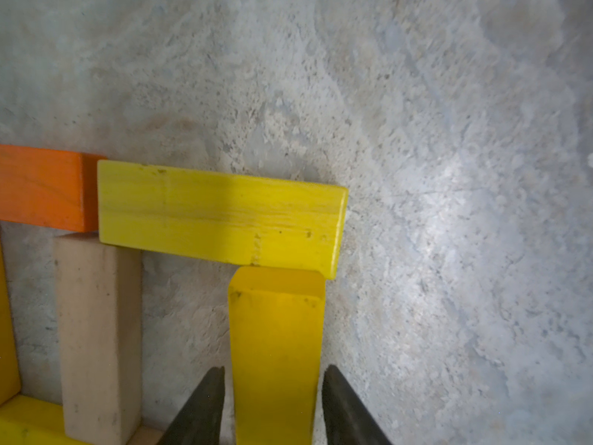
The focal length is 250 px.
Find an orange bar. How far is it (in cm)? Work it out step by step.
Pixel: (5, 187)
Opposite edges: (8, 221), (16, 146)
Apparent size = √((16 - 8)² + (221 - 146)²) = 75 px
Physical size ≈ 2.7 cm
Depth = focal length · physical size / apparent size = 250 · 2.7 / 75 = 9.0 cm
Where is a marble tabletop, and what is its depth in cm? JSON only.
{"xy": [469, 230], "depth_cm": 8.7}
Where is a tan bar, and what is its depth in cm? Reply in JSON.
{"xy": [100, 334], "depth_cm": 9.8}
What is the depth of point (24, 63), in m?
0.10
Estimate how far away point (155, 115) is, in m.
0.09
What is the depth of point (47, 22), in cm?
9.4
